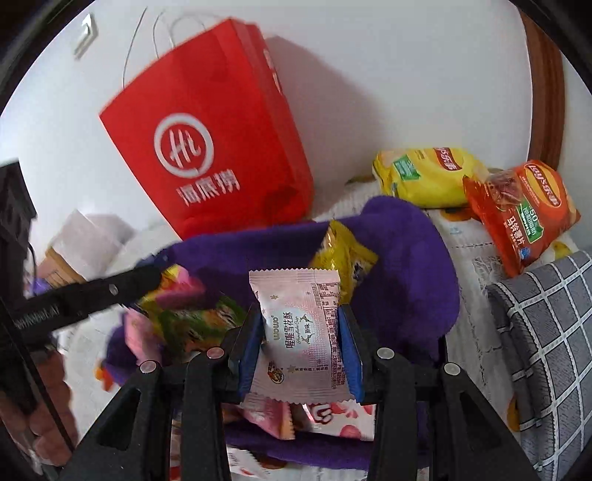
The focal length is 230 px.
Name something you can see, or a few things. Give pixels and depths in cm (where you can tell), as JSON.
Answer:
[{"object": "pink snack packet", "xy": [300, 333], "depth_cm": 10.2}, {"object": "yellow chip bag", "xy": [426, 174], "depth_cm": 23.1}, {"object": "grey checked cushion", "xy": [548, 325]}, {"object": "orange chip bag", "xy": [518, 215]}]

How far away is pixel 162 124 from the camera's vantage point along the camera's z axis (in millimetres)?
196

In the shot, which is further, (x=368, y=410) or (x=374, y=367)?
(x=368, y=410)

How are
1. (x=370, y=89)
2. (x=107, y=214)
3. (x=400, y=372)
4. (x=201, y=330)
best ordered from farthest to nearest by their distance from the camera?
(x=107, y=214) → (x=370, y=89) → (x=201, y=330) → (x=400, y=372)

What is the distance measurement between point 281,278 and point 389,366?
0.072 metres

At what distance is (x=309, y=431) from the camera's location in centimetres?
11.5

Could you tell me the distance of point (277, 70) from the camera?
0.242 meters

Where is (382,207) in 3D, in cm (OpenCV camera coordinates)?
(8.4, -4.6, 22.0)

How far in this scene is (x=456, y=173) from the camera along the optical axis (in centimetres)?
22.5

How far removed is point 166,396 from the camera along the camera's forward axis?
0.060 metres

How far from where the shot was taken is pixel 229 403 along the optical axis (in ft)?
0.210

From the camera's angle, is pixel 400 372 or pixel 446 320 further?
pixel 446 320

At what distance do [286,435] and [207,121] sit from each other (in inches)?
11.13

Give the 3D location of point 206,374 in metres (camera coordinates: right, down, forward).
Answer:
(-0.032, 0.041, 0.064)

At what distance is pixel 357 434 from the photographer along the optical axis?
0.106 metres

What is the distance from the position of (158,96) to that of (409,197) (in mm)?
308

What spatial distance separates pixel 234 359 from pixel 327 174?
33.7 centimetres

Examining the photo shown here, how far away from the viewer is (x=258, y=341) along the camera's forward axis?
9.6 centimetres
